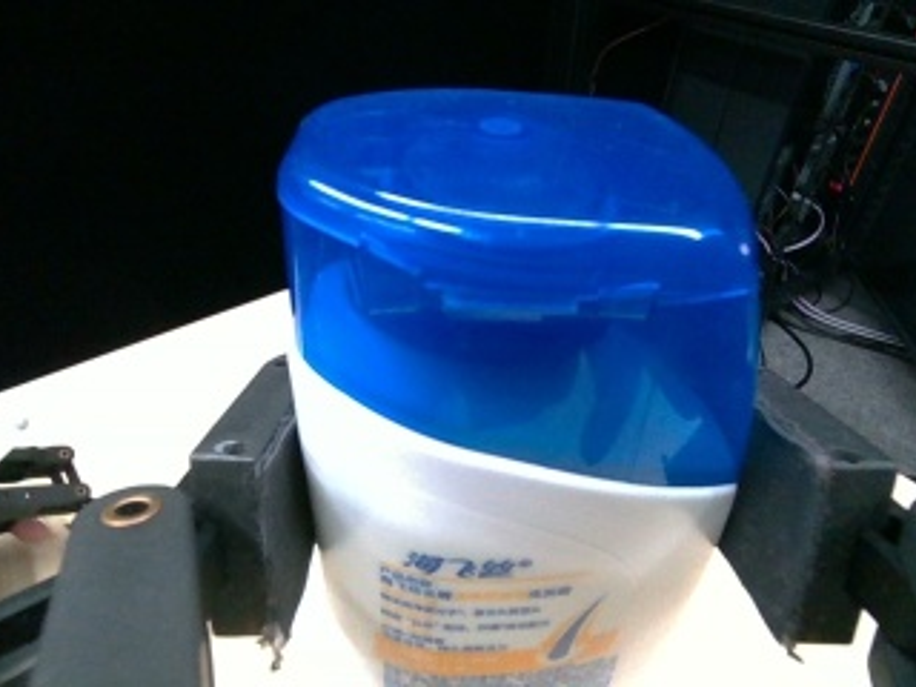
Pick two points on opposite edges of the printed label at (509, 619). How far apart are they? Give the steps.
True span ≈ 2.7 cm
Edges: (382, 619), (596, 619)
Apparent span = 596 - 382 = 214 px
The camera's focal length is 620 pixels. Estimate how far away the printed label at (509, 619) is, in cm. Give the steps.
Depth = focal length · true span / apparent span = 620 · 2.7 / 214 = 7.8 cm
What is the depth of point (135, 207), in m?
0.827
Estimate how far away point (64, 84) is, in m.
0.710
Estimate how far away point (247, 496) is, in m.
0.069
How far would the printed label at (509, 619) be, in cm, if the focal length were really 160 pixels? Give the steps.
Depth = focal length · true span / apparent span = 160 · 2.7 / 214 = 2.0 cm
